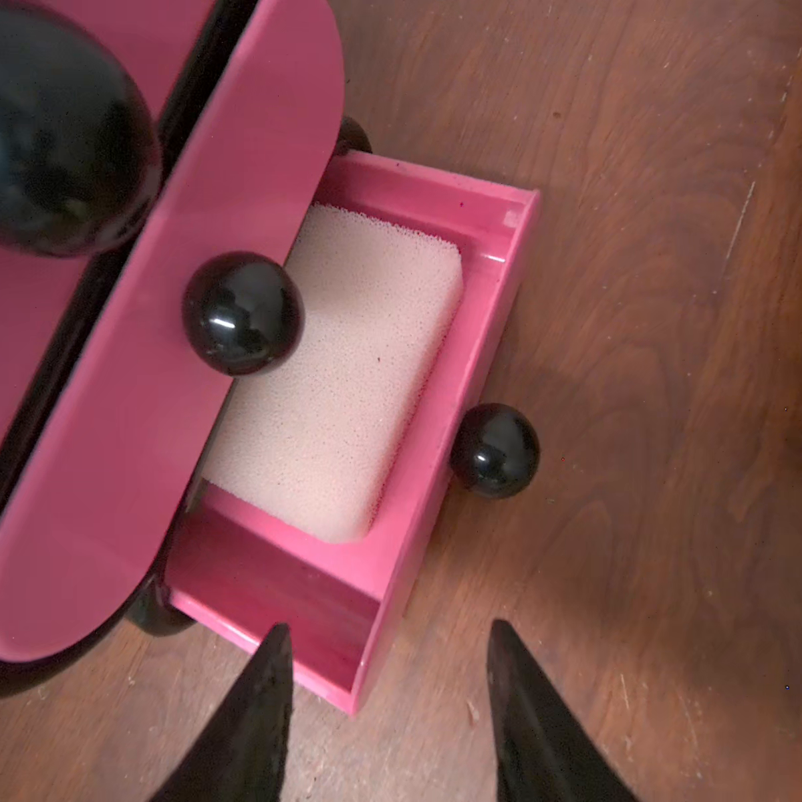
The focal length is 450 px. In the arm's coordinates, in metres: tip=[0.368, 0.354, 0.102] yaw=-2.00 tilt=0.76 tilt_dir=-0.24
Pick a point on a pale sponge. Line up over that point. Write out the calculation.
Pale sponge: pixel (349, 388)
Going straight down, the gripper lands at: (433, 595)
Gap right in the picture ≈ -0.026 m
Gap up in the picture ≈ 0.069 m
Picture right, in the arm's axes = (cos(yaw), sin(yaw)) = (cos(-2.00), sin(-2.00)) = (-0.416, -0.909)
Picture up, in the arm's axes = (-sin(yaw), cos(yaw)) = (0.909, -0.416)
Move = gap right × picture right + gap up × picture up = -0.026 × (-0.416, -0.909) + 0.069 × (0.909, -0.416) = (0.074, -0.005) m
New position = tip + move = (0.368, 0.354) + (0.074, -0.005) = (0.442, 0.349) m
Length of the move = √(0.074² + (-0.005)²) = 0.074 m
Already lined up (within 0.02 m)? 0.074 ≥ 0.02, so no
